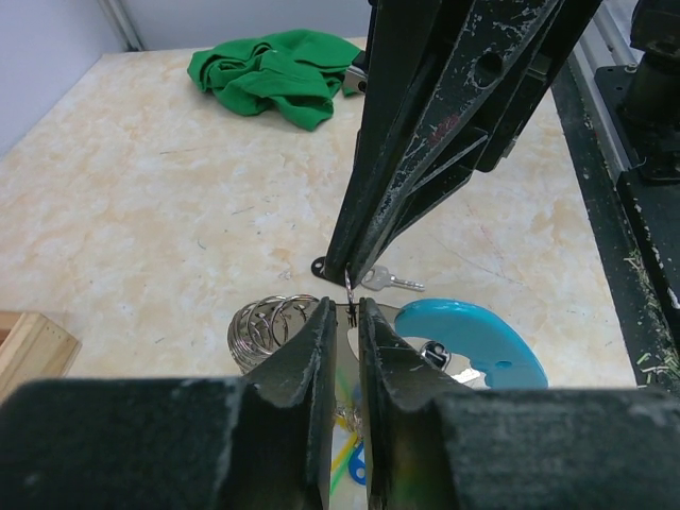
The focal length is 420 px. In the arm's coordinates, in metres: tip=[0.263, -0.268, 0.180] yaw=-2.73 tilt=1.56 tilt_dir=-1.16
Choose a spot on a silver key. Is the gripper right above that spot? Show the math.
Silver key: at (378, 278)
Spot straight below the gripper: (348, 308)
Offset right in the image ≈ -0.006 m (measured parallel to the ground, though from here the point appears right of the landing spot)
Offset up in the image ≈ 0.132 m
Image right, in the arm's axes = (cos(yaw), sin(yaw)) = (cos(-2.73), sin(-2.73)) = (-0.916, -0.400)
Image up, in the arm's axes = (-sin(yaw), cos(yaw)) = (0.400, -0.916)
Move = offset right · image right + offset up · image up = -0.006 · (-0.916, -0.400) + 0.132 · (0.400, -0.916) = (0.058, -0.119) m
New position = tip + move = (0.263, -0.268) + (0.058, -0.119) = (0.321, -0.387) m
Distance to move = √(0.058² + (-0.119)²) = 0.132 m
Lined up (within 0.02 m)? 0.132 ≥ 0.02, so no
